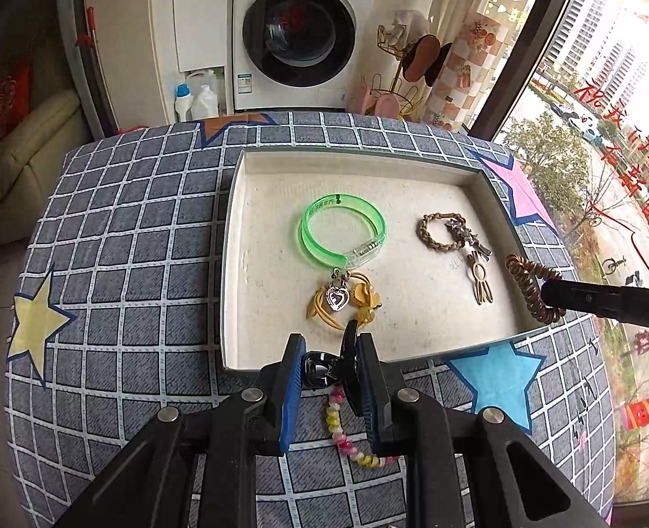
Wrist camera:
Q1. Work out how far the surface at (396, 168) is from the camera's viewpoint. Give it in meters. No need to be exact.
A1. 0.30m.

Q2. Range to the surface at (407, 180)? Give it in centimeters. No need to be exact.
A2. 31cm.

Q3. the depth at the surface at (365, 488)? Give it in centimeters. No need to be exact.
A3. 15cm.

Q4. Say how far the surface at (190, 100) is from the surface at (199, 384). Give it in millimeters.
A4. 1251mm.

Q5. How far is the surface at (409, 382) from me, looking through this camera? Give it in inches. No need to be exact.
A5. 8in.

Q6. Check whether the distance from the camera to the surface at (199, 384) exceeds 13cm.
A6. Yes.

